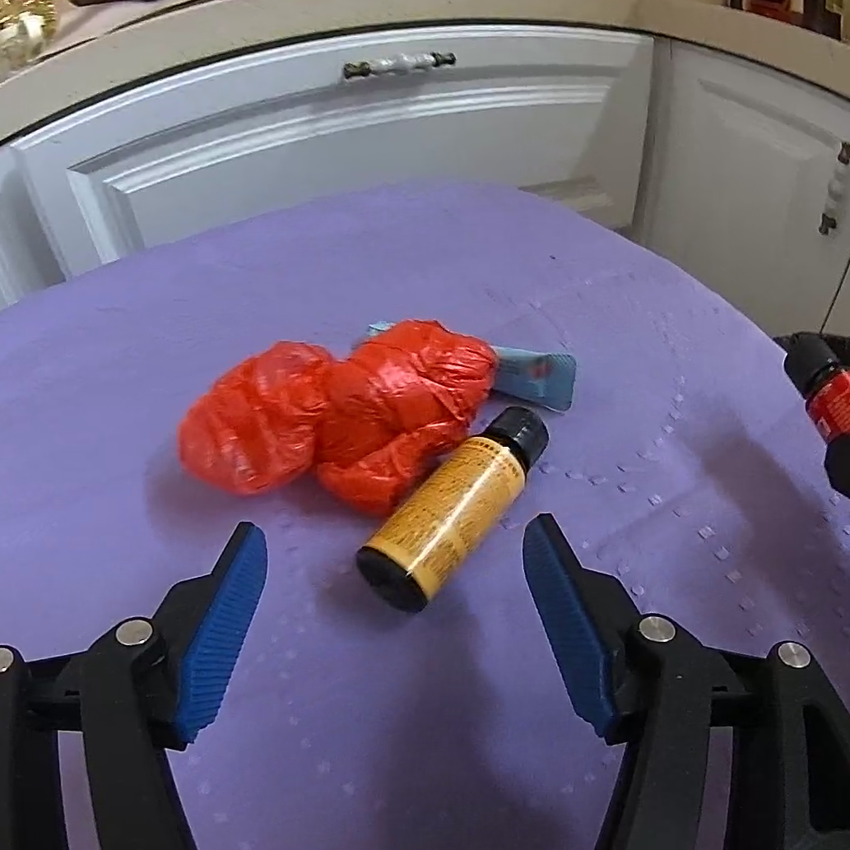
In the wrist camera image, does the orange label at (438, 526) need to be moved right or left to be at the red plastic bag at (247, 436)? left
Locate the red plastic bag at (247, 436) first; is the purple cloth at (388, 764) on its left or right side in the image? right
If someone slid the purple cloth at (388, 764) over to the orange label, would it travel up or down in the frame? up
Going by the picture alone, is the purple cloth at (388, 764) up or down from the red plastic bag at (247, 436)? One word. down
